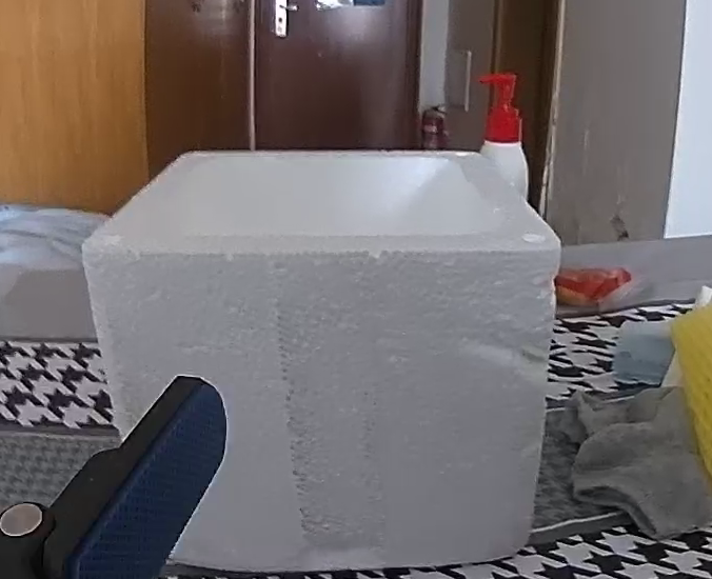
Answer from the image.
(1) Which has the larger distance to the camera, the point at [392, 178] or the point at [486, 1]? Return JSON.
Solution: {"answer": "point at [486, 1]"}
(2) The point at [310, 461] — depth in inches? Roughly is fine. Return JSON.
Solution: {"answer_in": 10}
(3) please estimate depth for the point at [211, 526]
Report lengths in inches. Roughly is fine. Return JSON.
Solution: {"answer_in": 11}
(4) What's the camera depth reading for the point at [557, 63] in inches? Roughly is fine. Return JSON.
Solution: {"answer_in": 83}
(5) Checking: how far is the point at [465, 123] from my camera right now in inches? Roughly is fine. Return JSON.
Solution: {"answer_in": 135}
